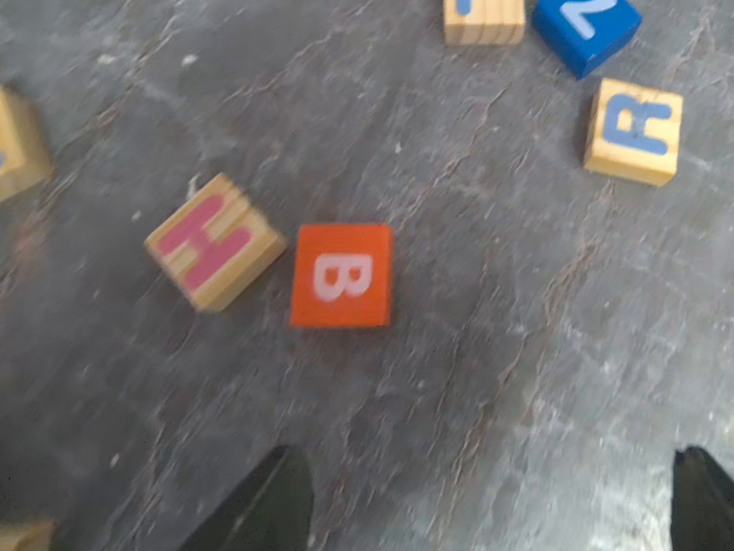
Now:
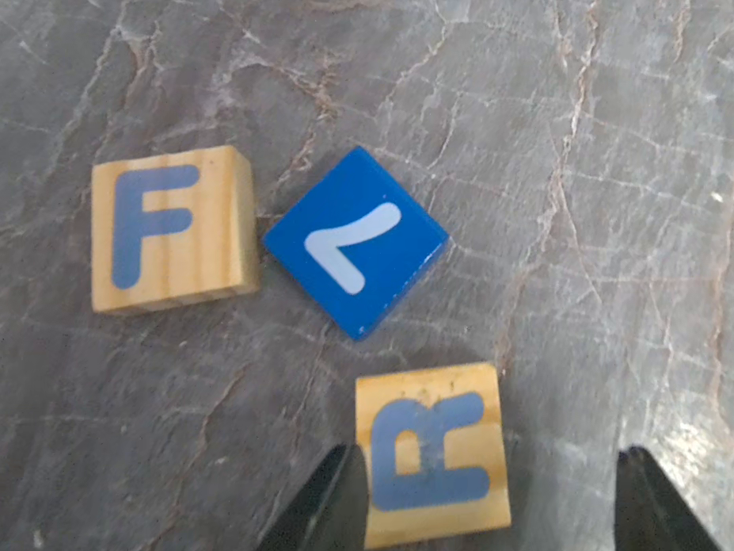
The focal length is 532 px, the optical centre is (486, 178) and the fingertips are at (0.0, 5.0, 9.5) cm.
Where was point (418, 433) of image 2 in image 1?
[632, 113]
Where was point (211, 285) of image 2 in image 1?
[508, 21]
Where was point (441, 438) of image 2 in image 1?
[644, 120]
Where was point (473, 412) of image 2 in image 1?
[664, 113]
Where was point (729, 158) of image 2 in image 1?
out of view
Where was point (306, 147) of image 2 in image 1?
out of view
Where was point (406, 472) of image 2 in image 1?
[622, 129]
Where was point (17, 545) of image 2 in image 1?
[388, 147]
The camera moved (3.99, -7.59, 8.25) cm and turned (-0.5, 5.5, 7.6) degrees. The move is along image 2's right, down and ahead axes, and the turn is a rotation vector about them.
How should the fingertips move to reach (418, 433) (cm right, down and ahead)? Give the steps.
Same point in image 1: (632, 113)
Lens distortion: small
Corrected for the turn = (632, 113) rotated by (0.5, -5.5, -7.6) degrees = (569, 95)
Parallax in y = 95 - 433 = -338 px
Pixels from centre = 95 - 178 = -83 px
Depth = (focal length * move down - pixels from centre * move ahead) / parallax = (532 * (-7.59) - (-83) * 8.25) / (-338) = (-4037.88 - (-684.75)) / (-338) = -3353.13 / (-338) = 9.9 cm
Right of the camera ≈ -1.3 cm
Down from the camera ≈ 4.5 cm
Offset = (right, down, depth) - fingertips = (-1.3, 4.5, 9.9) - (0.0, 5.0, 9.5) = (-1.3, -0.5, 0.4) cm
If I closed now, would that point be between the fingertips? maybe
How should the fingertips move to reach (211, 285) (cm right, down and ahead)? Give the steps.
Same point in image 1: (508, 21)
Lens distortion: small, but non-square pixels can throw off triangulation
Depth ≈ 11.1 cm
Right of the camera = (x - centre x) * depth / focal length = (211 - 486) * 11.1 / 532 = -5.7 cm
Down from the camera = (y - centre y) * depth / focal length = (285 - 178) * 11.1 / 532 = 2.2 cm
Offset = (right, down, depth) - fingertips = (-5.7, 2.2, 11.1) - (0.0, 5.0, 9.5) = (-5.7, -2.8, 1.6) cm
If I closed now, would that point be between the fingertips? no
